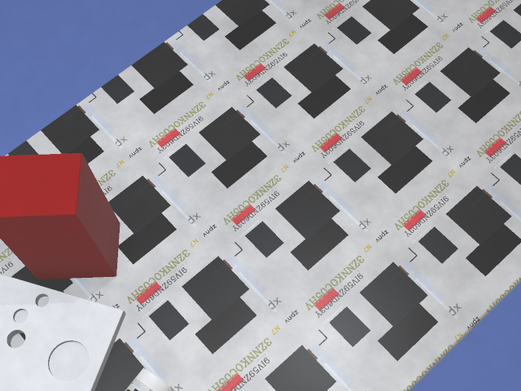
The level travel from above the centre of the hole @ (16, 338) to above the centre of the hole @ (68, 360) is 0.074 m.
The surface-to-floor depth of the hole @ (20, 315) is 0.006 m.
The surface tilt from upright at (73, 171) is 90 degrees.
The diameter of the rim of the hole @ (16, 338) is 0.023 m.
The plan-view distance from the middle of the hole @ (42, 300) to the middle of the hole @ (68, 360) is 0.089 m.
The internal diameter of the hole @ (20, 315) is 0.019 m.
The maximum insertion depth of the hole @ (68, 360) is 0.005 m.
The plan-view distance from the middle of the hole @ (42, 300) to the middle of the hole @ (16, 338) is 0.056 m.
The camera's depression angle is 64 degrees.
